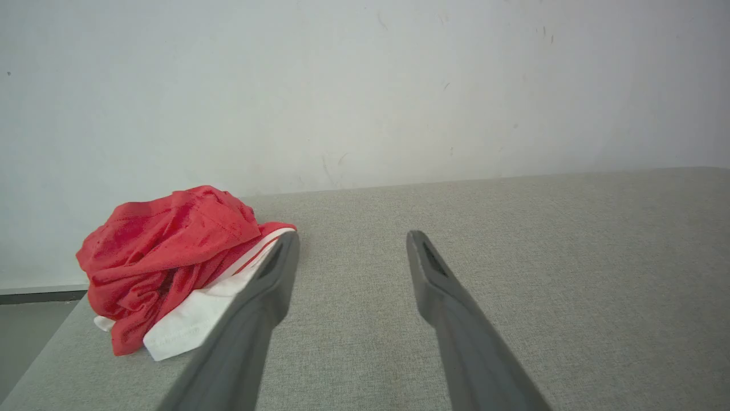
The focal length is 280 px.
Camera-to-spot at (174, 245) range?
0.254 m.
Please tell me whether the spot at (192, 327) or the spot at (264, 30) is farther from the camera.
The spot at (264, 30).
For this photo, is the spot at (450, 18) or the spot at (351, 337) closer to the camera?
The spot at (351, 337).
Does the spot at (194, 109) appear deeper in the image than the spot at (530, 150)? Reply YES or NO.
NO.
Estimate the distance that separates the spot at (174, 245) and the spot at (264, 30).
0.368 m.
